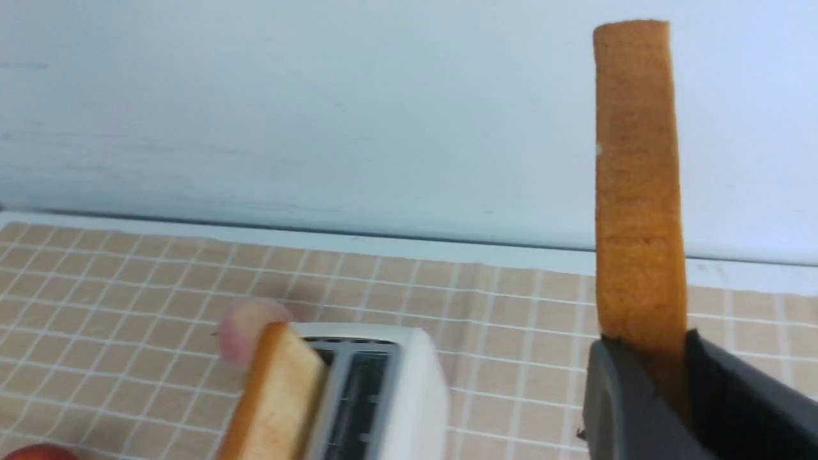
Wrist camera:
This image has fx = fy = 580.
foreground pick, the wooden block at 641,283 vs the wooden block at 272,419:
the wooden block at 641,283
